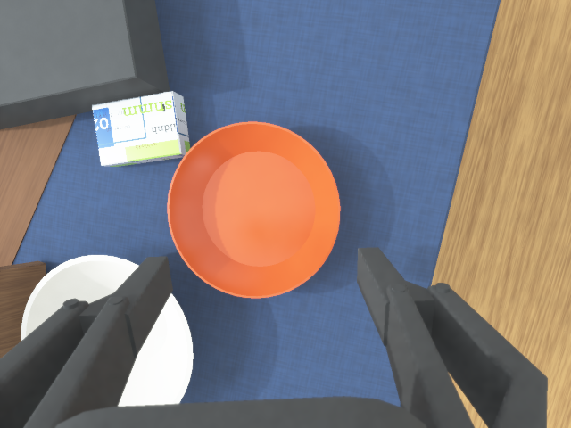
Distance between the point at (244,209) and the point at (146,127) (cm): 8.3 centimetres
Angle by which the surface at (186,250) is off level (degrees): 56 degrees
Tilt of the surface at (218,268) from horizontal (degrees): 51 degrees
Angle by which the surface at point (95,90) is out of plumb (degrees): 1 degree
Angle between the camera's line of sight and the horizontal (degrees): 81 degrees
